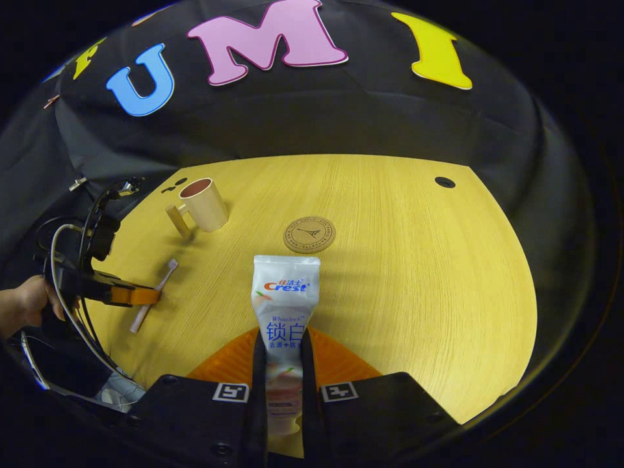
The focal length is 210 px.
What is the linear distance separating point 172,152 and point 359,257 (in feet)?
2.56

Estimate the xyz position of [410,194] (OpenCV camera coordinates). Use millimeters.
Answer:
(223, -100, 423)

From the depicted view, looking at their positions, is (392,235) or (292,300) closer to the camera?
(292,300)

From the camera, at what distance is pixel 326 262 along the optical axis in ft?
1.03

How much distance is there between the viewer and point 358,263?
305 millimetres

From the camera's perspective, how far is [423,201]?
398 millimetres

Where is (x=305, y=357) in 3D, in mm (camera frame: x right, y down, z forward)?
(0, 76, 96)

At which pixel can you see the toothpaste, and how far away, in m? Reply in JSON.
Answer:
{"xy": [285, 296], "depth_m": 0.123}

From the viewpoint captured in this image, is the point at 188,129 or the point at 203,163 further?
the point at 203,163

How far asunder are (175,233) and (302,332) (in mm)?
433

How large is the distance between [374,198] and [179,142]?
2.224 feet

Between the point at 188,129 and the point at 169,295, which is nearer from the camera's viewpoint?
the point at 169,295

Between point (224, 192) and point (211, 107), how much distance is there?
1.015 ft

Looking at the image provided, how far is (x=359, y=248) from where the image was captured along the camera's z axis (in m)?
0.33

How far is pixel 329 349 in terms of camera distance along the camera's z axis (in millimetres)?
106

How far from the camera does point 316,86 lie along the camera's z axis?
0.39 metres

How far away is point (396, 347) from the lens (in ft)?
0.67

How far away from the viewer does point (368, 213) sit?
0.39 metres
